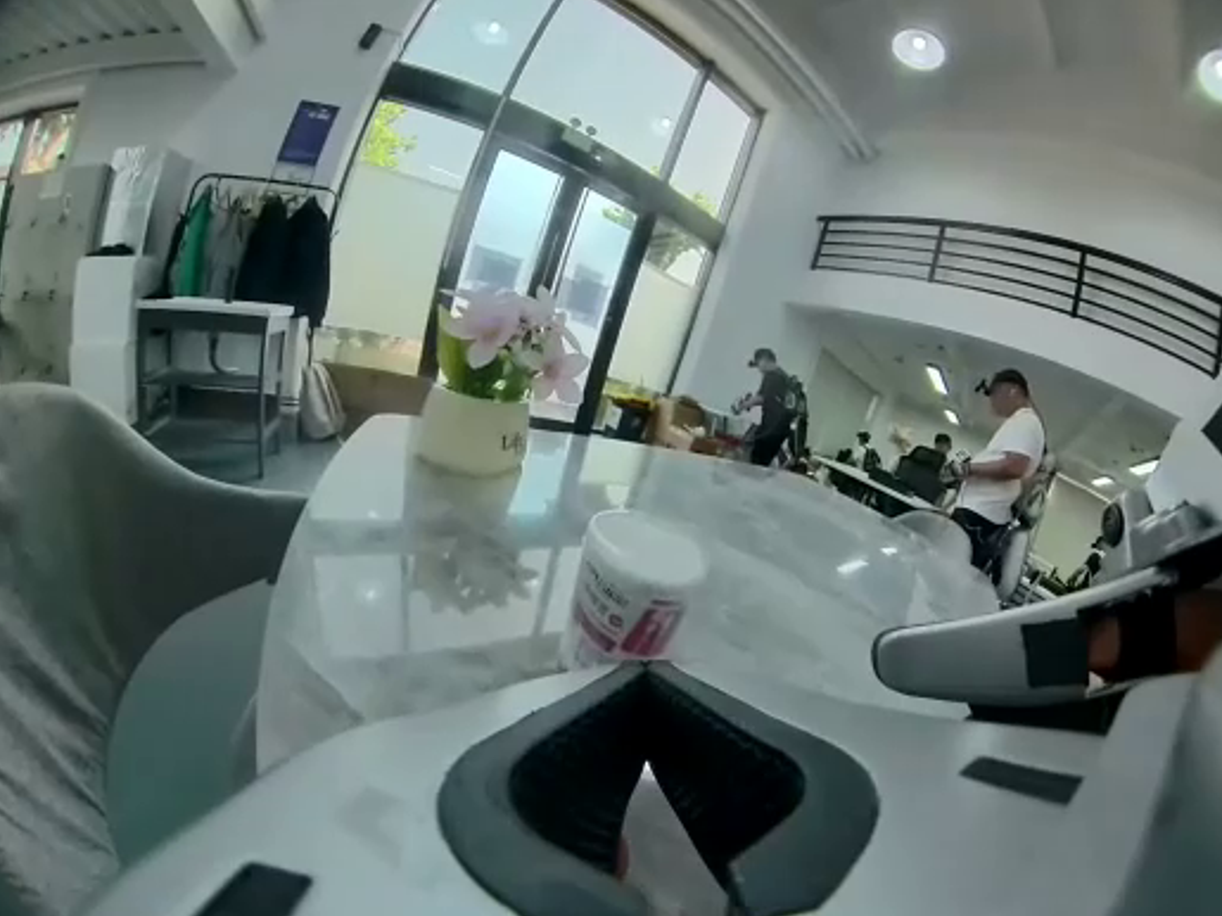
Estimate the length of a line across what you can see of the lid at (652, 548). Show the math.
Physical size ≈ 5.2 cm
Opposite edges: (590, 534), (706, 561)
Size in pixels = √((706 - 590)² + (561 - 534)²) = 119 px
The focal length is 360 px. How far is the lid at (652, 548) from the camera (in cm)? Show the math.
Depth = focal length · physical size / size in pixels = 360 · 5.2 / 119 = 15.7 cm
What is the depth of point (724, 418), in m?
3.72
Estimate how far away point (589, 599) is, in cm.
14.9
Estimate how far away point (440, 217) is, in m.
2.08
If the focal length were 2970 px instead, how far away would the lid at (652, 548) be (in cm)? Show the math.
Depth = focal length · physical size / size in pixels = 2970 · 5.2 / 119 = 129.8 cm
